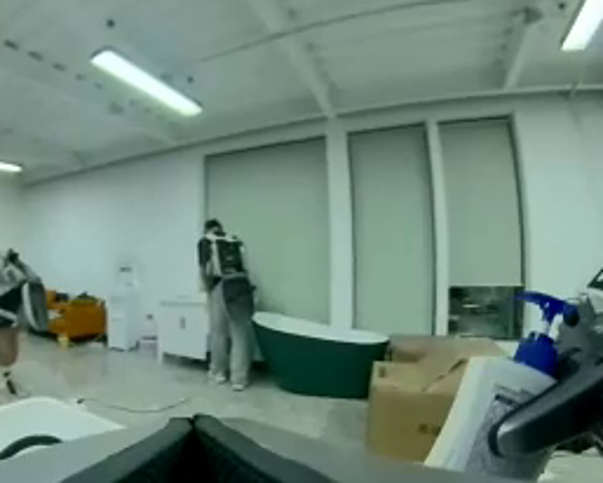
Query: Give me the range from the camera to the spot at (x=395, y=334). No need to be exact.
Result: 12 feet
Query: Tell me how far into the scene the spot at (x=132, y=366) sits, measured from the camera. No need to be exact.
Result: 11 feet
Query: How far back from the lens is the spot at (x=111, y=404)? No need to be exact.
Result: 8 feet
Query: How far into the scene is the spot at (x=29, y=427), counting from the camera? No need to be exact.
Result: 3 feet
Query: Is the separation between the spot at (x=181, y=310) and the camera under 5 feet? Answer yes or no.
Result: no
